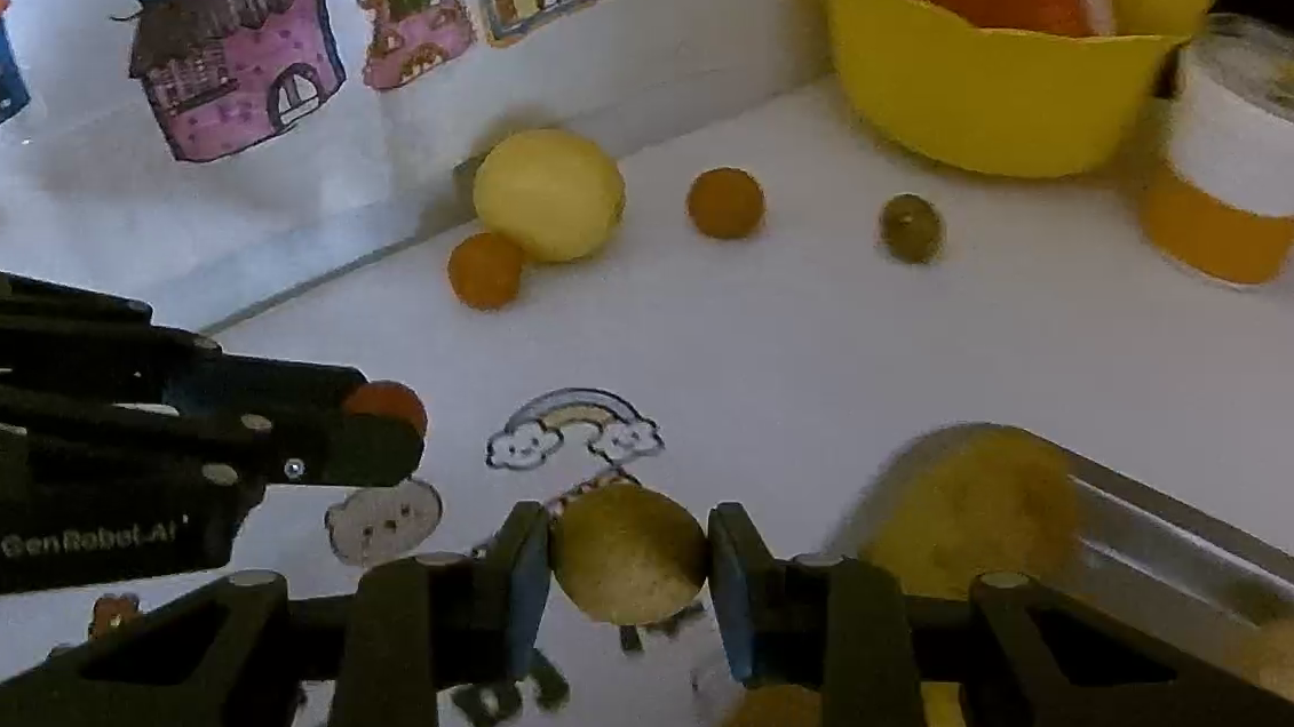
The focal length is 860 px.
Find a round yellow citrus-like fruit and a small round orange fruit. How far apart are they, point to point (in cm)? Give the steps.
Round yellow citrus-like fruit: pixel (546, 190), depth ≈ 33.7 cm
Small round orange fruit: pixel (723, 200), depth ≈ 36.5 cm
Offset across the image ≈ 7.4 cm
Depth offset = 36.5 − 33.7 = 2.8 cm
Total distance = √(offset across the image² + depth offset²) = √(7.4² + 2.8²) = 7.9 cm
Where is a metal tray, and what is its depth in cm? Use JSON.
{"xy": [1162, 567], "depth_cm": 22.5}
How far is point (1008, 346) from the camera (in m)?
0.313
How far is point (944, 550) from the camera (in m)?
0.198
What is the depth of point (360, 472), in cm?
19.7
